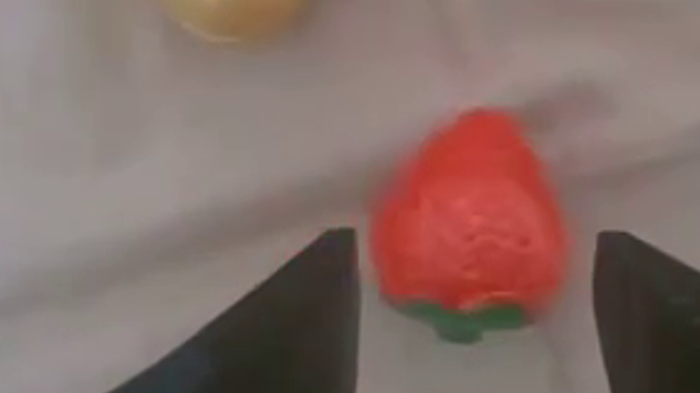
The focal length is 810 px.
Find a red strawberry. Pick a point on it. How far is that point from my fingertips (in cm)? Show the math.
Where the fingertips would meet: at (491, 277), depth ≈ 10.9 cm
Red strawberry: at (468, 226), depth ≈ 16.3 cm
Forward = object depth - fingertip depth = 16.3 - 10.9 = 5.4 cm
Right of the fingertips ≈ 0.1 cm
Down from the fingertips ≈ -0.1 cm
Distance = sqrt(forward^2 + right^2 + down^2) = sqrt(5.4^2 + 0.1^2 + (-0.1)^2) = 5.4 cm
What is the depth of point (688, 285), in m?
0.085
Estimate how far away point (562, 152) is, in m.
0.199
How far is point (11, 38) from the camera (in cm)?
21.2
